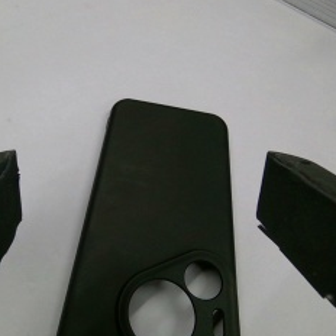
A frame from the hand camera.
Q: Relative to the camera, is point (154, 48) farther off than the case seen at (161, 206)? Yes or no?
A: Yes.
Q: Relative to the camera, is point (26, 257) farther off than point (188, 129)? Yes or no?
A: No.
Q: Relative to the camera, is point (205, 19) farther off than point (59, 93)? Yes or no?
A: Yes.
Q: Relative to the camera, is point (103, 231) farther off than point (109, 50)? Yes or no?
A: No.
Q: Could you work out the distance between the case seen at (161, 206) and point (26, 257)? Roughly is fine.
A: 3 in.
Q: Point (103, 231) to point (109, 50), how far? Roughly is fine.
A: 6 in.
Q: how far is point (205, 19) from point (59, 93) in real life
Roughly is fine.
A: 7 in.
